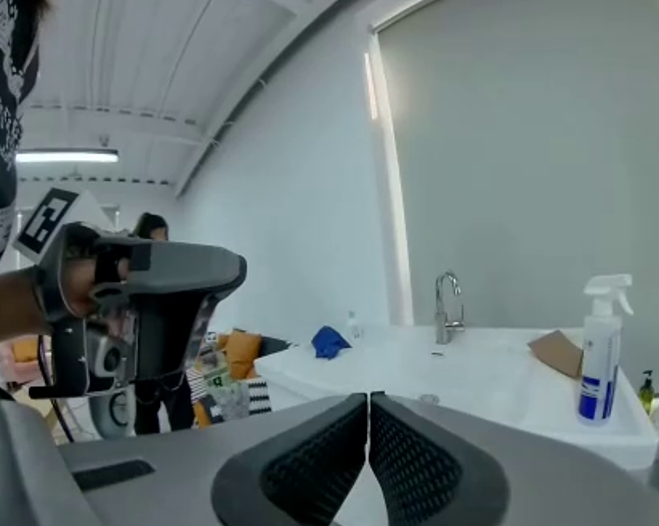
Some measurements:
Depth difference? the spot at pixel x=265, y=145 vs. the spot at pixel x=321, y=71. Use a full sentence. Subtracting the depth of the spot at pixel x=321, y=71 from that of the spot at pixel x=265, y=145 gives 45.9 centimetres.
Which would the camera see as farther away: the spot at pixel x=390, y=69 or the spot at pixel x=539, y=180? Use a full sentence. Measured from the camera, the farther of the spot at pixel x=390, y=69 and the spot at pixel x=539, y=180 is the spot at pixel x=390, y=69.
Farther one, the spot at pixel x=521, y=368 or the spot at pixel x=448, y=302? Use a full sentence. Comparing how far the spot at pixel x=521, y=368 and the spot at pixel x=448, y=302 are from the camera, the farther is the spot at pixel x=448, y=302.
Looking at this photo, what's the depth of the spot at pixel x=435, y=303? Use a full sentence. Seen from the camera, the spot at pixel x=435, y=303 lies at a depth of 100.1 centimetres.
